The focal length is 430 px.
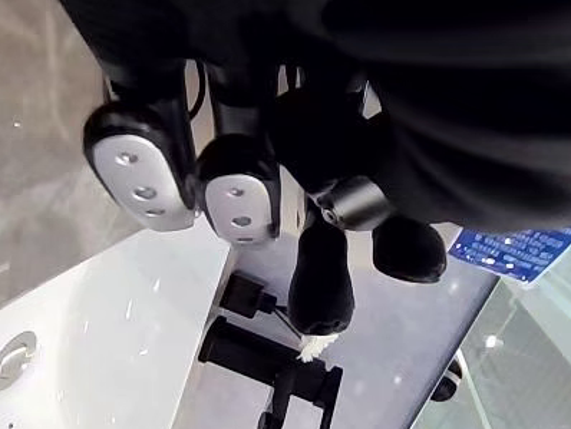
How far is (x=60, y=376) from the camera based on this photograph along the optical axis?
44.9 centimetres

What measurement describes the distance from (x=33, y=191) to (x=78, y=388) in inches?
14.80

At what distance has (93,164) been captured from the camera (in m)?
0.105

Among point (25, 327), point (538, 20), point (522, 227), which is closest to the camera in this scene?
point (538, 20)

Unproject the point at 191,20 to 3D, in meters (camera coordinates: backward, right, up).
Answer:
(-0.074, -0.015, 0.031)

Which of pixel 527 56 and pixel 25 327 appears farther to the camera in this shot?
pixel 25 327

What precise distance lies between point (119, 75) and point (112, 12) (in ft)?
0.054

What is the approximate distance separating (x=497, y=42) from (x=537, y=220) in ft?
0.102

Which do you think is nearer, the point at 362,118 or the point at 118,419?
the point at 362,118

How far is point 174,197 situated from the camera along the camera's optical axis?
11.2 cm

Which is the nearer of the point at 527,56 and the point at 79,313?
the point at 527,56

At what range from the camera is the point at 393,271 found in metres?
0.094

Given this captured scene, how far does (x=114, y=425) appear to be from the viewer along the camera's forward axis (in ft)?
1.609

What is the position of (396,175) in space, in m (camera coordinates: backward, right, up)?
(-0.076, 0.020, 0.007)

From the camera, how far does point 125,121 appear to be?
0.313 feet

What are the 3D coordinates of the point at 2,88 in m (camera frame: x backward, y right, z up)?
(-0.142, -0.086, 0.038)

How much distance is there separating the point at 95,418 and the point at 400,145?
20.81 inches

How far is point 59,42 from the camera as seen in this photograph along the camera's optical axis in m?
0.160

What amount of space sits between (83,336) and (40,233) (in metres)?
0.311

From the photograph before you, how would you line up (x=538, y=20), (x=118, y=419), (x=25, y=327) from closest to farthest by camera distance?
1. (x=538, y=20)
2. (x=25, y=327)
3. (x=118, y=419)

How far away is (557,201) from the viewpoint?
0.206ft

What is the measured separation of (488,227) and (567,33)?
0.112 ft

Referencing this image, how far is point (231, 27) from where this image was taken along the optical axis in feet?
0.245
